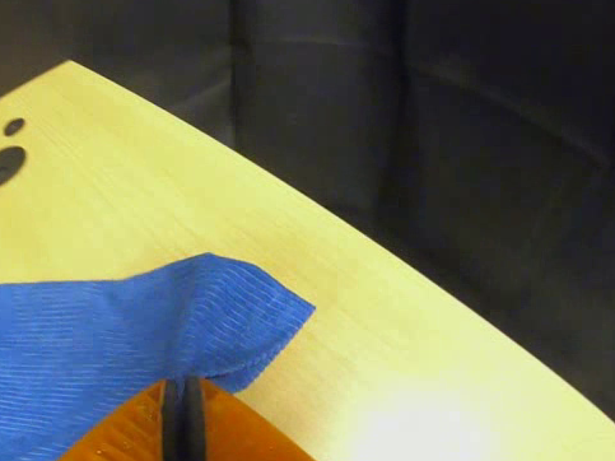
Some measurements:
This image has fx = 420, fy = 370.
Work out how far the surface at (119, 233) is from the camera's viewpoint. Reply in plain English.

The depth of the surface at (119, 233) is 8.8 inches.

what is the distance from camera to the surface at (296, 126) minus the distance to the surface at (359, 18)
Reply in plain English.

The camera's distance to the surface at (296, 126) is greater than its distance to the surface at (359, 18) by 6.6 inches.

The surface at (117, 396) is how far from the camera? Reply in plain English.

The surface at (117, 396) is at a depth of 6.4 inches.

Looking at this photo, what's the depth of the surface at (278, 320)? Reply in plain English.

From where the picture was taken, the surface at (278, 320) is about 7.2 inches away.

Camera-to-surface at (322, 349) range? Reply in plain English.

The distance between the lens and the surface at (322, 349) is 7.3 inches.

Report the depth value at the surface at (265, 317). Reply in plain English.

The camera is separated from the surface at (265, 317) by 7.2 inches.

